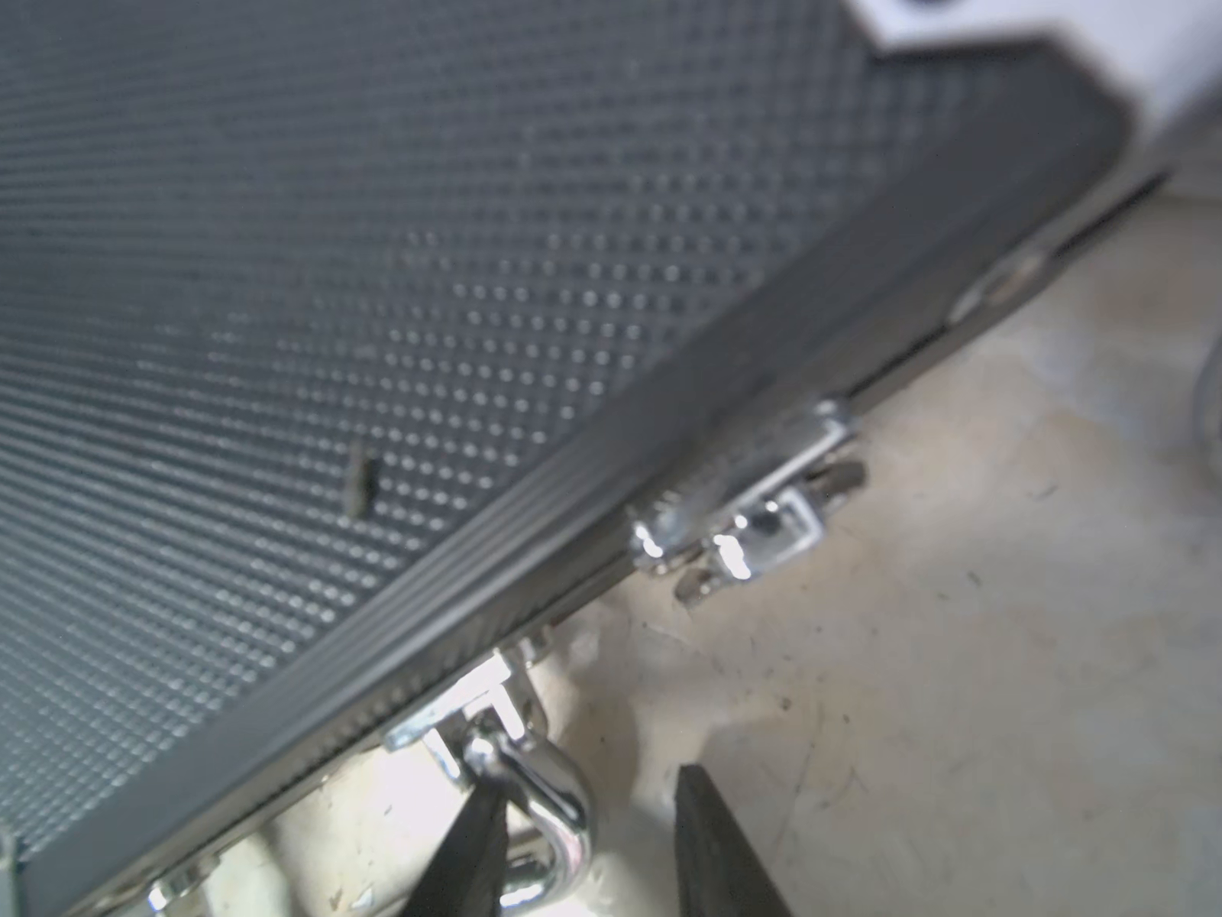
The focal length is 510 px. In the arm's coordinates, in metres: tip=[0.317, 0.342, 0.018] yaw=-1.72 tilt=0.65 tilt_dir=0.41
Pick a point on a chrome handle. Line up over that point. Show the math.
Chrome handle: at (555, 793)
Going straight down, the gripper lands at: (613, 755)
Gap right in the picture ≈ -0.007 m
Gap up in the picture ≈ -0.005 m
Picture right, in the arm's axes = (cos(yaw), sin(yaw)) = (cos(-1.72), sin(-1.72)) = (-0.149, -0.989)
Picture up, in the arm's axes = (-sin(yaw), cos(yaw)) = (0.989, -0.149)
Move = gap right × picture right + gap up × picture up = -0.007 × (-0.149, -0.989) + (-0.005) × (0.989, -0.149) = (-0.004, 0.008) m
Goal = tip + move = (0.317, 0.342) + (-0.004, 0.008) = (0.313, 0.350) m
Length of the move = √((-0.004)² + 0.008²) = 0.009 m
Already lined up (within 0.02 m)? 0.009 < 0.02, so yes
